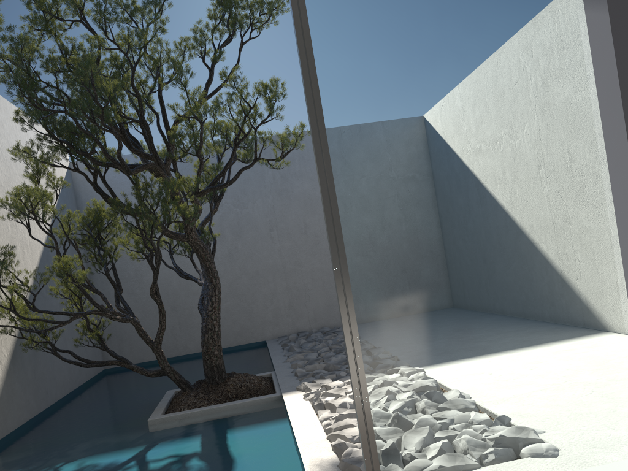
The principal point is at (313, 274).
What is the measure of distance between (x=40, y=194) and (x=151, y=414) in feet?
6.23

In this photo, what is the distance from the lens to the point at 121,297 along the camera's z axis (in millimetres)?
4538

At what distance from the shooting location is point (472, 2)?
1.64 m

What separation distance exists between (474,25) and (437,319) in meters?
0.90

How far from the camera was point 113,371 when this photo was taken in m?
7.16

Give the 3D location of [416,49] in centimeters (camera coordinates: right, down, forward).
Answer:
(30, -67, 162)

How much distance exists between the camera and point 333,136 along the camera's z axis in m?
1.59

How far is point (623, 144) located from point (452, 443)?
3.35 ft

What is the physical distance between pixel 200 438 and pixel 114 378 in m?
3.54

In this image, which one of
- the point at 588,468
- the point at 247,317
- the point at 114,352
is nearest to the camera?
the point at 588,468

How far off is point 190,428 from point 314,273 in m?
4.01

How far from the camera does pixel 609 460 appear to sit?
5.58ft

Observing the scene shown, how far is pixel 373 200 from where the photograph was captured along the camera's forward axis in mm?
1604

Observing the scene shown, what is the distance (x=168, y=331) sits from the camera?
7.25 metres

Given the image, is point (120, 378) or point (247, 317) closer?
point (120, 378)

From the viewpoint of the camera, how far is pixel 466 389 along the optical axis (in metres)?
1.64

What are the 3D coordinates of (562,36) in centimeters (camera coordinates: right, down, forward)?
(77, -74, 168)

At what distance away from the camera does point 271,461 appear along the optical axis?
283 centimetres

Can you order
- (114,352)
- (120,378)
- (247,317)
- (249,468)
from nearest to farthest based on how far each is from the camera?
(249,468) < (114,352) < (120,378) < (247,317)

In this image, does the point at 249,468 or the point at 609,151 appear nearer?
the point at 609,151

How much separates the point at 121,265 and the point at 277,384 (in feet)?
12.0

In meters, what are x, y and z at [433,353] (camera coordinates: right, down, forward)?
(0.36, 0.24, 1.63)

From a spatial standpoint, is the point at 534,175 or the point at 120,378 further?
the point at 120,378
